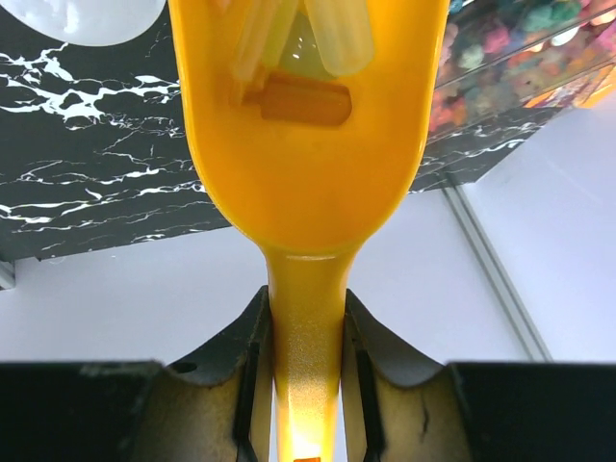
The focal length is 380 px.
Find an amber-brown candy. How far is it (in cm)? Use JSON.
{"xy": [297, 99], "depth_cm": 9.1}
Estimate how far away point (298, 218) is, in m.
0.098
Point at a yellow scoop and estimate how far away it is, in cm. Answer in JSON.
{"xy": [302, 164], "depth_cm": 9.5}
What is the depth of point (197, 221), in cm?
48.5
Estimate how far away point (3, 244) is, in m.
0.387
